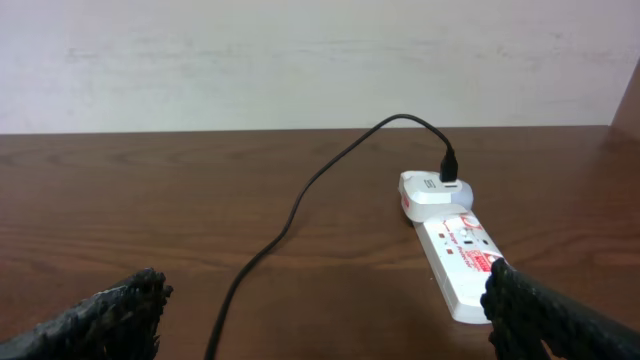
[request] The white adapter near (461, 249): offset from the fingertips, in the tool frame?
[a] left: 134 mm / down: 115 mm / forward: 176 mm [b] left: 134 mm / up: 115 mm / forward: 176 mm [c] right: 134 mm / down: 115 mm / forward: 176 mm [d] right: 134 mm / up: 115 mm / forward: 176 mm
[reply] c
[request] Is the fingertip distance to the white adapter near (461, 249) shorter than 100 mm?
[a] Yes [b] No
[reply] b
